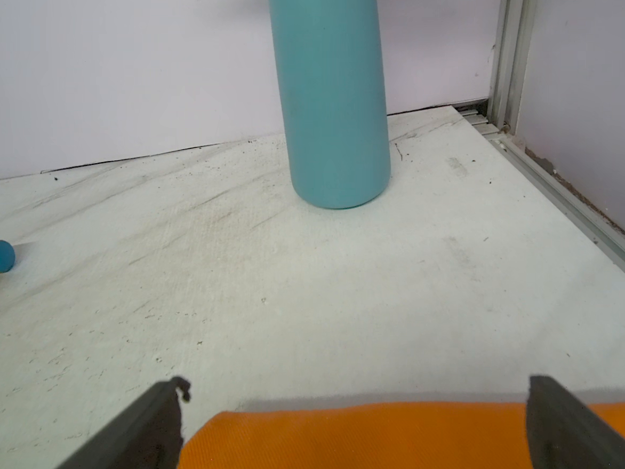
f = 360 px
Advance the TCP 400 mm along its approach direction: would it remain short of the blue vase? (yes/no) no
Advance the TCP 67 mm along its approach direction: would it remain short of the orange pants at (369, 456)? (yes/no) no
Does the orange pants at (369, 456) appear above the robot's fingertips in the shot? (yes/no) no
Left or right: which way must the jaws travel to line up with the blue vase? left
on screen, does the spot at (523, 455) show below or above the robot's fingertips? below
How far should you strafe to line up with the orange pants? right by 8 mm
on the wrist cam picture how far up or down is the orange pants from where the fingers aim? down by 75 mm
